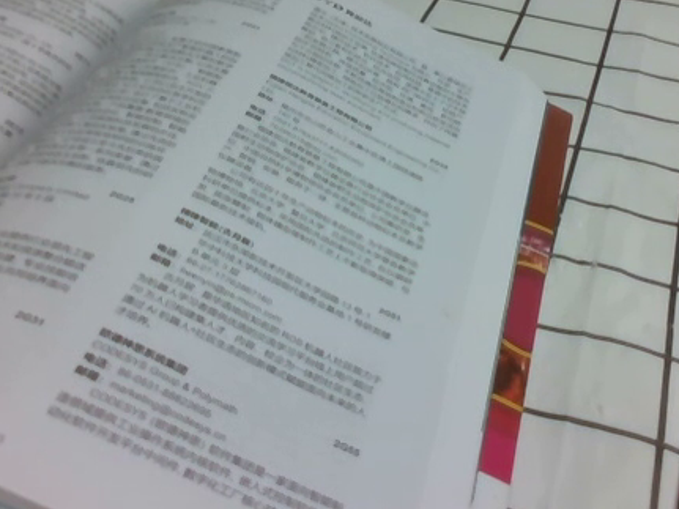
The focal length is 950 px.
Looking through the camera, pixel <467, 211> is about 363 millimeters away.
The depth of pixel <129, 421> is 258 millimeters.
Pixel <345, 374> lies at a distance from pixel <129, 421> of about 70 millimeters.
